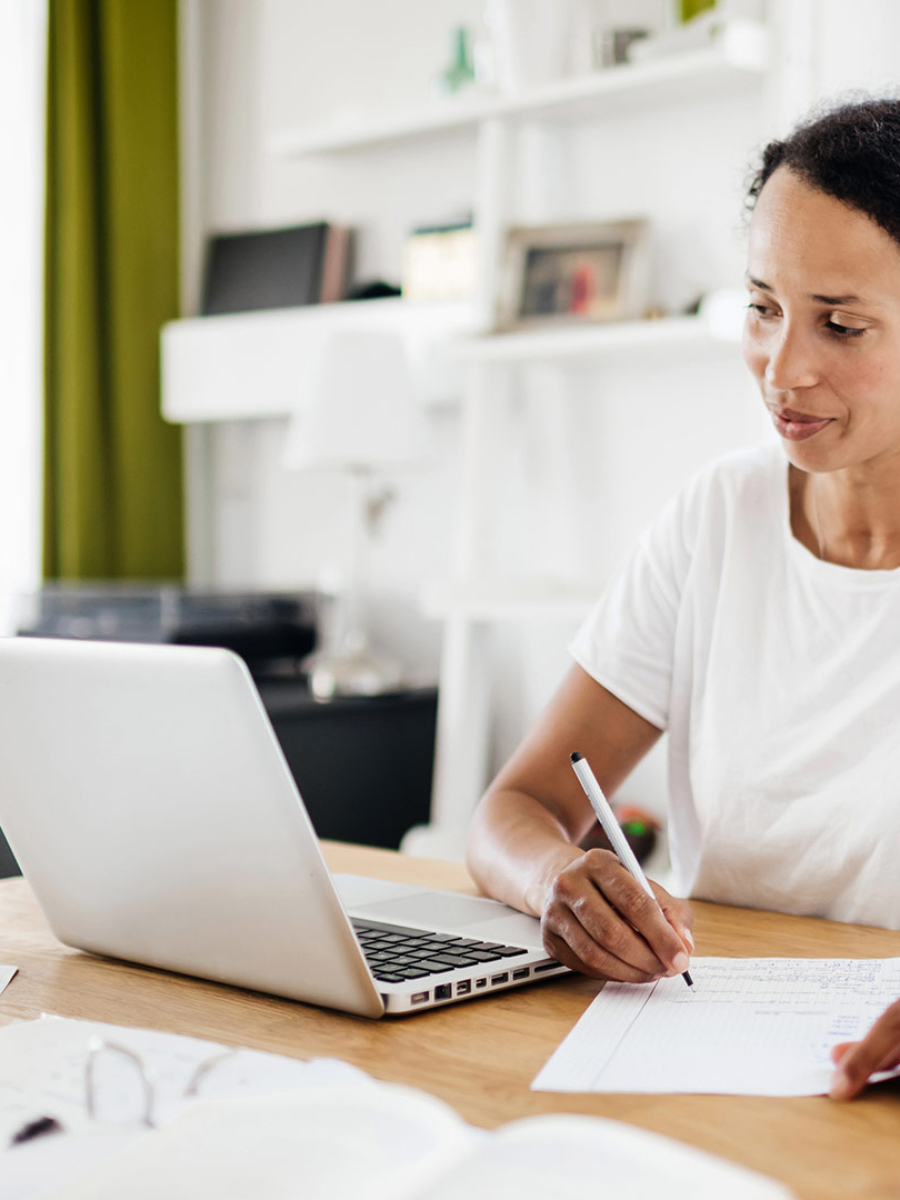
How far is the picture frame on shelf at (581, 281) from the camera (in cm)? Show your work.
Opposite edges: (501, 279), (647, 267)
True size ≈ 23.5 cm
Apparent size = √((647 − 501)² + (279 − 267)²) = 146 px
Focal length ≈ 1600 px
Depth = focal length × true size / apparent size = 1600 × 23.5 / 146 = 257.5 cm
